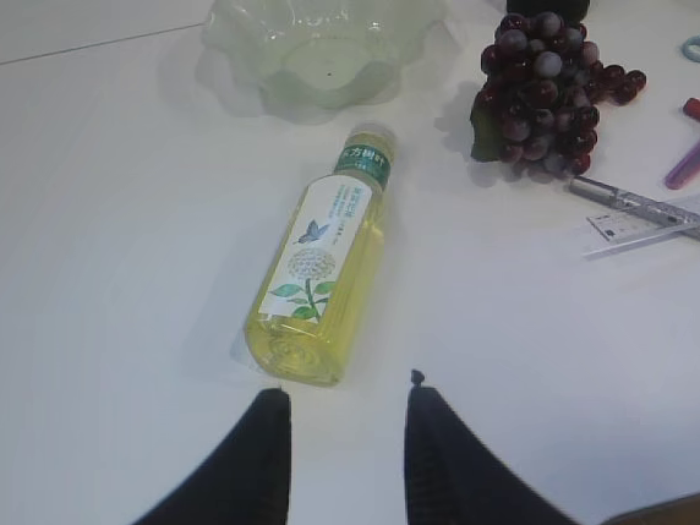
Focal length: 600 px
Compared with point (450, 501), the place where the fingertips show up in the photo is higher.
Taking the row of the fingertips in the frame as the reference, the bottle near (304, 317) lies above it.
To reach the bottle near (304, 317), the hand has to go left.
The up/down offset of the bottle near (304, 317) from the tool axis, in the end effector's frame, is 2.9 in down.
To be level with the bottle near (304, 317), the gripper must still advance 8.3 in.
